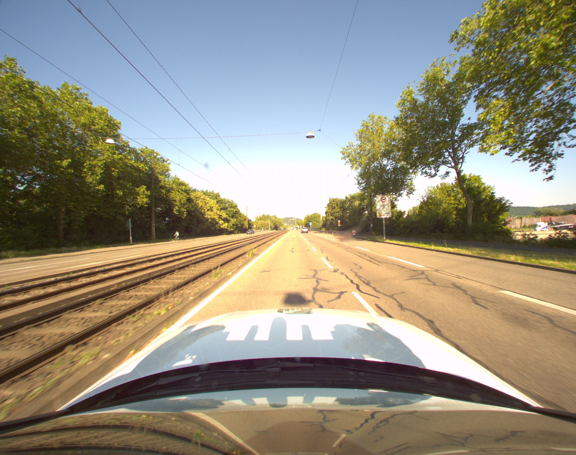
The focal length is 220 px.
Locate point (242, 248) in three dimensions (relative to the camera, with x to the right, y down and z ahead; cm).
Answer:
(-403, 179, 1760)

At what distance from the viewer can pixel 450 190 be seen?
41.8 meters

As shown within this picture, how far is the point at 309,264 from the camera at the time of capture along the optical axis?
8983 millimetres

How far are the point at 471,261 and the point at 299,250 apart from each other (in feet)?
28.9

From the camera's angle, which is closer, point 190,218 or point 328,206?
point 190,218

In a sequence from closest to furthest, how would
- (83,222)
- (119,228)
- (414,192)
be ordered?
1. (83,222)
2. (119,228)
3. (414,192)

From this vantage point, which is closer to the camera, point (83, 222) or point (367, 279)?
point (367, 279)

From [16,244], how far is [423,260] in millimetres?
33616

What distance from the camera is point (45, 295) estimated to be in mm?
5277

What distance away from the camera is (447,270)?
733 cm

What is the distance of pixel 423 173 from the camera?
61.6 ft

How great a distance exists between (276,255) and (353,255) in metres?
4.27

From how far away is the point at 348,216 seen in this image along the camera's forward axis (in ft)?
170

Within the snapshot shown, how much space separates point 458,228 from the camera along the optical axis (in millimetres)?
19570

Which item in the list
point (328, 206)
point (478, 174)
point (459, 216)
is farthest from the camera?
point (328, 206)

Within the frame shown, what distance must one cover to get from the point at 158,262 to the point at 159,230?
31602 millimetres

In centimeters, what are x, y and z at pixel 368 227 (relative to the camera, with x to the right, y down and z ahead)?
(1309, 25, 3689)

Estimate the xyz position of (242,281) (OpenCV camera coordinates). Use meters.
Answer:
(-1.44, 1.58, 6.29)

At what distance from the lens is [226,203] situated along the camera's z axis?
75.3m

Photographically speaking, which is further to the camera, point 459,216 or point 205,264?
point 459,216

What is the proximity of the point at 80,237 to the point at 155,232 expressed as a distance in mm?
11338

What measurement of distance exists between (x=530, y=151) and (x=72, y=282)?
19113 millimetres

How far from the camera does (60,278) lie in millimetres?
7565
